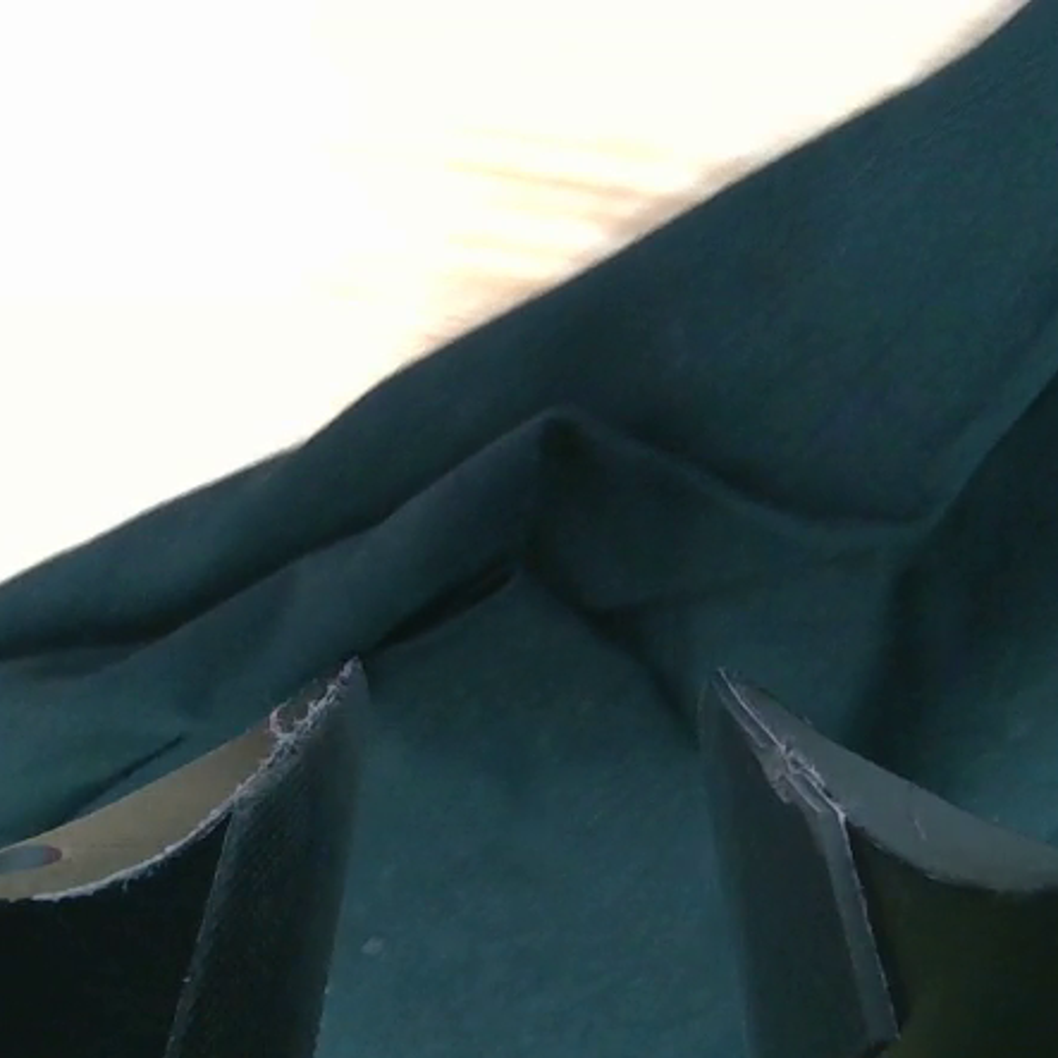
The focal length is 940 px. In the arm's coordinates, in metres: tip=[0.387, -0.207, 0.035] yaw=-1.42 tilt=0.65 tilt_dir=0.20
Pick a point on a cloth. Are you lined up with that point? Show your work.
Cloth: pixel (583, 512)
Going straight down, the gripper lands at: (542, 672)
Error right in the picture ~ 0.006 m
Error up in the picture ~ 0.028 m
Picture right, in the arm's axes = (cos(yaw), sin(yaw)) = (cos(-1.42), sin(-1.42)) = (0.150, -0.989)
Picture up, in the arm's axes = (-sin(yaw), cos(yaw)) = (0.989, 0.150)
Move = error right * picture right + error up * picture up = 0.006 * (0.150, -0.989) + 0.028 * (0.989, 0.150) = (0.029, -0.002) m
Target = tip + move = (0.387, -0.207) + (0.029, -0.002) = (0.416, -0.209) m
Length of the move = sqrt(0.029**2 + (-0.002)**2) = 0.029 m
Lined up (within 0.02 m)? 0.029 >= 0.02, so no
